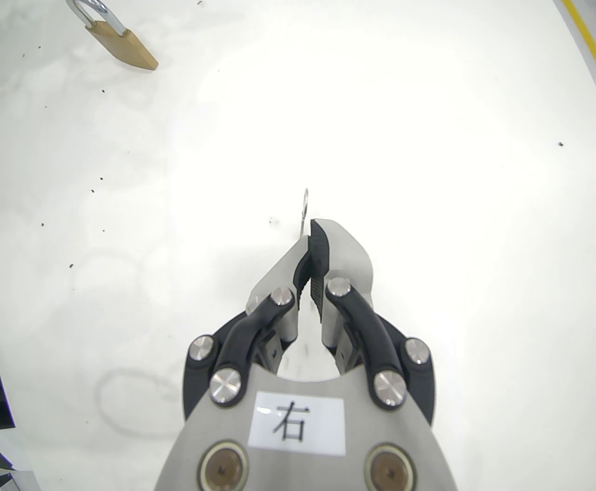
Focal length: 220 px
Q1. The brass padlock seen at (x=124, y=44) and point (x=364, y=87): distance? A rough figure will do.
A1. roughly 0.18 metres

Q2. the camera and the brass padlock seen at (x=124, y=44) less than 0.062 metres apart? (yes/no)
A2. no

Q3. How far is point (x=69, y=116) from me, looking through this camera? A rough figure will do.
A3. roughly 0.17 metres

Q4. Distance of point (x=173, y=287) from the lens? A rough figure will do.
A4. roughly 0.16 metres

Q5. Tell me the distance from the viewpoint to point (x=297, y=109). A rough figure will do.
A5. roughly 0.16 metres

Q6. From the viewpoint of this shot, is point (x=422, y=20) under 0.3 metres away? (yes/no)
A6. yes

